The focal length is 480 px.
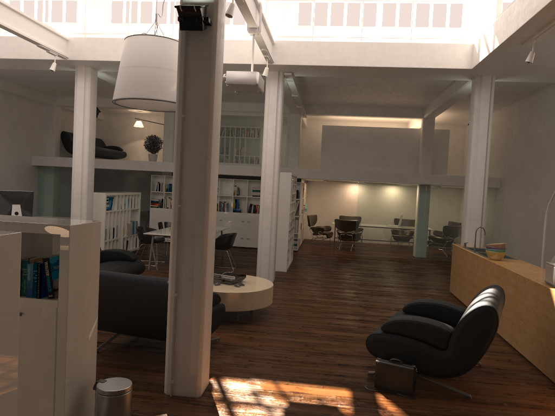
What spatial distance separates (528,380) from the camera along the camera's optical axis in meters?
6.16

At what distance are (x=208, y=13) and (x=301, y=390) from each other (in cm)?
426

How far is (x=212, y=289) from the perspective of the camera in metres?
5.44

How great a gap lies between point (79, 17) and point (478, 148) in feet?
33.5

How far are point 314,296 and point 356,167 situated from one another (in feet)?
28.3

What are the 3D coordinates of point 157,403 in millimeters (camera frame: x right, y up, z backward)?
(-1248, -2040, -5018)

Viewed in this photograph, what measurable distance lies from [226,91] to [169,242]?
607 centimetres

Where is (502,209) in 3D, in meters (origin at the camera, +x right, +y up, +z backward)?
(7.36, -0.04, -15.74)

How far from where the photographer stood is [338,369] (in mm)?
6225

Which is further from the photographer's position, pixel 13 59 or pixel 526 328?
pixel 13 59

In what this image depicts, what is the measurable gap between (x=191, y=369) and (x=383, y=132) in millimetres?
14283

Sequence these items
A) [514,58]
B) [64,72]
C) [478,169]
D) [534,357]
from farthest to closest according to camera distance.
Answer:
[64,72], [478,169], [514,58], [534,357]

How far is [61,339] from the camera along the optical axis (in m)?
4.05

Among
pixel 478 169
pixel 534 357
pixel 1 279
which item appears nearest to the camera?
pixel 1 279

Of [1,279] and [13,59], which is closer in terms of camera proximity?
[1,279]

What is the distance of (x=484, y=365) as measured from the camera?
6.61 metres

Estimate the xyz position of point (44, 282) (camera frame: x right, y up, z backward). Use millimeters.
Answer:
(-1993, -637, -4107)

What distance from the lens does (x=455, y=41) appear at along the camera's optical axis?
1113cm

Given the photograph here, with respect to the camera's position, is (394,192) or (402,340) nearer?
(402,340)

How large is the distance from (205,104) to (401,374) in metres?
3.74

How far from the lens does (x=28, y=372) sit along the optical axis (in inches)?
161

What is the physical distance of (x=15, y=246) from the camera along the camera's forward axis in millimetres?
3322

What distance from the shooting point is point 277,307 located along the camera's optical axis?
9186 millimetres
